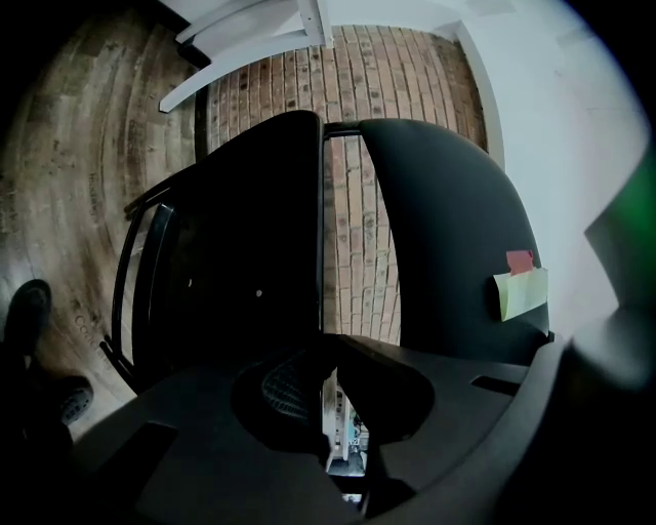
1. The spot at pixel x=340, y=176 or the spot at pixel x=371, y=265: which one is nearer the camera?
The spot at pixel x=340, y=176
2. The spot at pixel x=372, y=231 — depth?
About 0.629 meters
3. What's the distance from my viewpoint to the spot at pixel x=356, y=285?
About 0.731 meters
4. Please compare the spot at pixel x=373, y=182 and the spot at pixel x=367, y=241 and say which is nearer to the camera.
The spot at pixel x=373, y=182
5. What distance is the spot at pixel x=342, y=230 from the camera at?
About 0.637 meters
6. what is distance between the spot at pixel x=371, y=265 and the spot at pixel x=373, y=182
About 0.354 meters
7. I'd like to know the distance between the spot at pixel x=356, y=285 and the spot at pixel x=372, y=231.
About 0.269 meters
